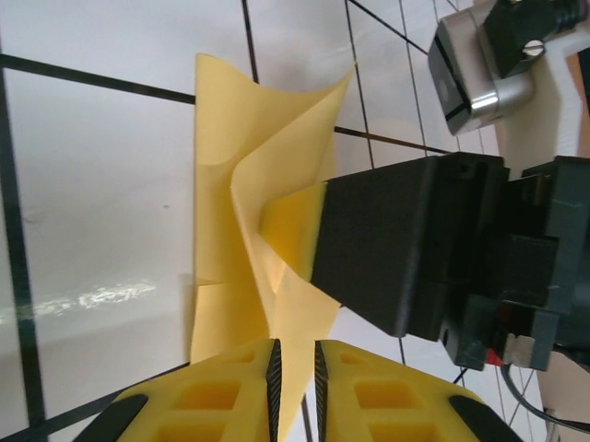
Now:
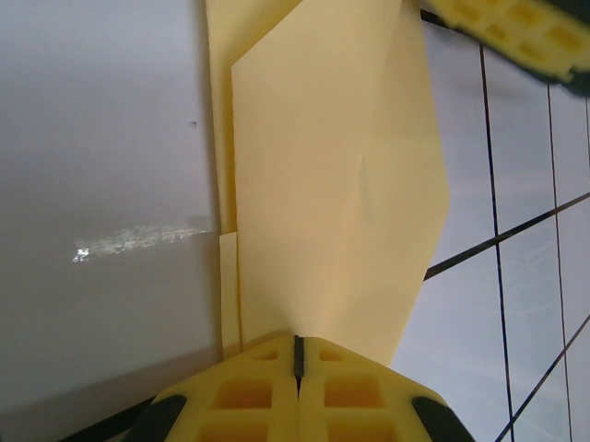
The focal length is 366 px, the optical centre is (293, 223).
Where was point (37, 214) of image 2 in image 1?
[73, 262]
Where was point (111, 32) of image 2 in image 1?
[119, 155]
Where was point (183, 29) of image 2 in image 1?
[161, 149]
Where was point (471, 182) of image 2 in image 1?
hidden
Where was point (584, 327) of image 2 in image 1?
hidden
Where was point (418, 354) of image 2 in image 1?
hidden
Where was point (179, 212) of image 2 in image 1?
[155, 261]
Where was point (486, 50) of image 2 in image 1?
[373, 145]
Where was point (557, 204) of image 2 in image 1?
hidden
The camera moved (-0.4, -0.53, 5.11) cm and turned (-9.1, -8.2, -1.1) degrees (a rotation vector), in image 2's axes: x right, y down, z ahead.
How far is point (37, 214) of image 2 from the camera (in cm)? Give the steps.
Match in image 1: (73, 262)
Lens distortion: small
Without the rotation = (73, 262) rotated by (9.1, 8.2, 1.1) degrees = (140, 199)
Parallax in x = 140 - 37 = 103 px
Pixels from centre = 140 - 293 = -153 px
Depth = (focal length * move right - pixels from centre * move ahead) / parallax = (366 * (-0.4) - (-153) * 5.11) / 103 = (-146.4 - (-781.83)) / 103 = 635.43 / 103 = 6.2 cm
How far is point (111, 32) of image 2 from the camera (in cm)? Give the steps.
Match in image 1: (119, 155)
Lens distortion: small
Without the rotation = (119, 155) rotated by (9.1, 8.2, 1.1) degrees = (176, 95)
Parallax in x = 176 - 111 = 65 px
Pixels from centre = 176 - 293 = -117 px
Depth = (focal length * move right - pixels from centre * move ahead) / parallax = (366 * (-0.4) - (-117) * 5.11) / 65 = (-146.4 - (-597.87)) / 65 = 451.47 / 65 = 6.9 cm
